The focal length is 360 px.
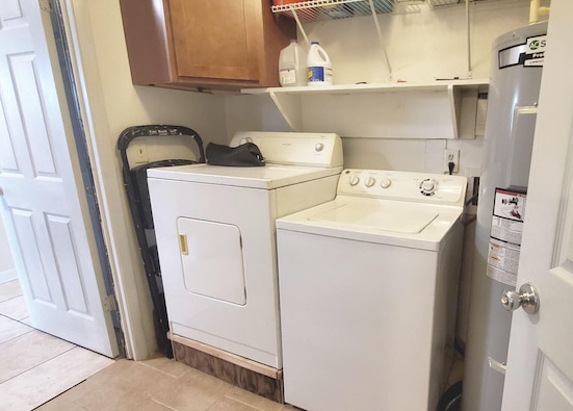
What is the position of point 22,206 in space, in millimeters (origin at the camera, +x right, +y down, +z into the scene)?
(-1540, 7, 2069)

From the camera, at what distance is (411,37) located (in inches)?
71.3

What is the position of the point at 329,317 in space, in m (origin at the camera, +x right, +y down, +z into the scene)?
(0.17, 0.45, 1.44)

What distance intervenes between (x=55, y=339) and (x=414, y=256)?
2.26 meters

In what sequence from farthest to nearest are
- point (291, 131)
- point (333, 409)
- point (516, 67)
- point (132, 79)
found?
point (291, 131)
point (132, 79)
point (333, 409)
point (516, 67)

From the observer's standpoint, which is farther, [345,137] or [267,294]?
[345,137]

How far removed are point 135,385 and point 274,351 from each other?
78 centimetres

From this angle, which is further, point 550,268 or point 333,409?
point 333,409

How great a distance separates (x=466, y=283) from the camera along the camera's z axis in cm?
193

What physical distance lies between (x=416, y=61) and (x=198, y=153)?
4.34 ft

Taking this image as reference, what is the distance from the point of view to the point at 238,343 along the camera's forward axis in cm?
173

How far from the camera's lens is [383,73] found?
75.1 inches

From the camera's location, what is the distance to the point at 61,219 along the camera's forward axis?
1.93 m

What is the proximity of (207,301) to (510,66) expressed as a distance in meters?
1.50

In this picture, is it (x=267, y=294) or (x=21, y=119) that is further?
(x=21, y=119)

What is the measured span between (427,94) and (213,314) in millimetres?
1497

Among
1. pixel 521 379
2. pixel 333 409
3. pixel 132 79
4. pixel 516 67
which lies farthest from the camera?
pixel 132 79

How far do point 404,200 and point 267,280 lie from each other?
2.45 feet

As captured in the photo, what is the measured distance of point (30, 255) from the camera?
2.16m

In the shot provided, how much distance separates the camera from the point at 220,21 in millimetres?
1750

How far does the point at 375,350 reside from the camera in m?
1.37

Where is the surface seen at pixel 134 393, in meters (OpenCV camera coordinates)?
(-0.76, 0.94, 1.76)

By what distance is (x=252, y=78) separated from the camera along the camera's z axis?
1.87m
